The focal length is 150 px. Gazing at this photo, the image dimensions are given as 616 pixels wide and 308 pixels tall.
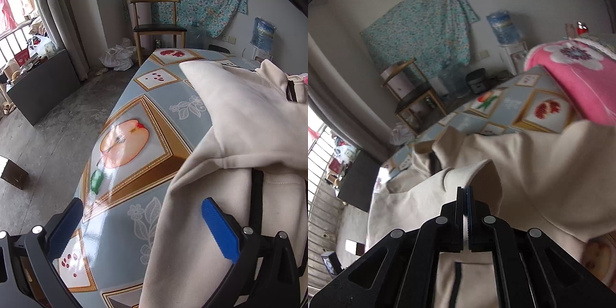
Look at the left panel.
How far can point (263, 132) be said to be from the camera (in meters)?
0.117

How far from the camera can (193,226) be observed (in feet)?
0.327

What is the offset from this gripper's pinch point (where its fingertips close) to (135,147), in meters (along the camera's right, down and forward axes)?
(-0.007, -0.046, 0.022)

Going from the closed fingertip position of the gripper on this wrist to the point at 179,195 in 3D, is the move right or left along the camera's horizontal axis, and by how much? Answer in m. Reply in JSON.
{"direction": "right", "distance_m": 0.033}

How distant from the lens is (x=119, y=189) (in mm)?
128

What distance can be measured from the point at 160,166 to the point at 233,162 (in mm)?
68

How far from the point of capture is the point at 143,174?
133 millimetres

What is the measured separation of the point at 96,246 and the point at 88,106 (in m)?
0.978

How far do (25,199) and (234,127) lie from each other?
95.0cm

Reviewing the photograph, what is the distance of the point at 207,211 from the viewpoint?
0.325 ft

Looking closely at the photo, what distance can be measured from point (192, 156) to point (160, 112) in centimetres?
7.9

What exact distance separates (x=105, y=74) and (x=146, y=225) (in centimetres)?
134.9

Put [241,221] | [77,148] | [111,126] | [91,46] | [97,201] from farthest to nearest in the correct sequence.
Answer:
[91,46]
[77,148]
[111,126]
[97,201]
[241,221]

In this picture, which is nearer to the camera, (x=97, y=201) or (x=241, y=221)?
(x=241, y=221)

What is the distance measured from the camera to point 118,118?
0.624 feet

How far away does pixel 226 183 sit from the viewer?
11.5 cm

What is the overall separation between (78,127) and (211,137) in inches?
33.84

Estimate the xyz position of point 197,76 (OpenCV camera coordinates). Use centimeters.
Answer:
(7.0, -12.1, 19.6)

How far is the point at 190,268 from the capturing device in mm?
79

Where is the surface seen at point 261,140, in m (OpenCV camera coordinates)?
(0.106, -0.013, 0.113)

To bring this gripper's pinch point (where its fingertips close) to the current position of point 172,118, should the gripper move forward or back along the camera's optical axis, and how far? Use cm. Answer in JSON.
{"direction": "forward", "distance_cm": 4.1}

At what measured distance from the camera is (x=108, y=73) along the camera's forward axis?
3.741 ft

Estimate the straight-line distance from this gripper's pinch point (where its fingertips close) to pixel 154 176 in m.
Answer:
0.023

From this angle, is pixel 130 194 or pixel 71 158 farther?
pixel 71 158

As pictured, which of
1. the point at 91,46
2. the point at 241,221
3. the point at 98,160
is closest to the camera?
the point at 241,221

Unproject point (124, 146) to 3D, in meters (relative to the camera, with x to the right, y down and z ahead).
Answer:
(-0.032, -0.008, 0.156)

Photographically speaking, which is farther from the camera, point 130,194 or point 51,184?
point 51,184
